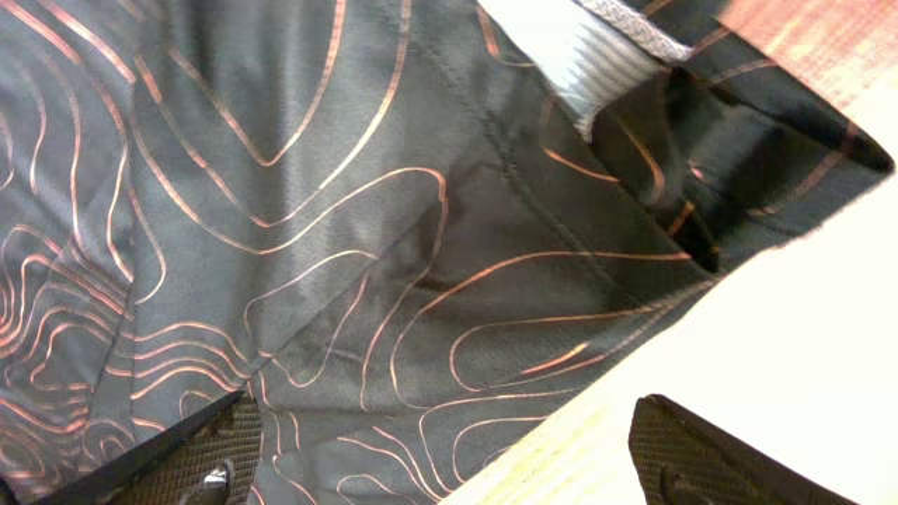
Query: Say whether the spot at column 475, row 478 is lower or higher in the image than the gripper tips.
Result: The spot at column 475, row 478 is lower in the image.
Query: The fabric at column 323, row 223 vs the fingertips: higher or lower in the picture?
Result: The fabric at column 323, row 223 is higher in the picture.
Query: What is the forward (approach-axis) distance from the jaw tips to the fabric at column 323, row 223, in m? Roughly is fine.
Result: 0.07 m or so.
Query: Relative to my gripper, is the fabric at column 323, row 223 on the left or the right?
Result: From what I can see, left.
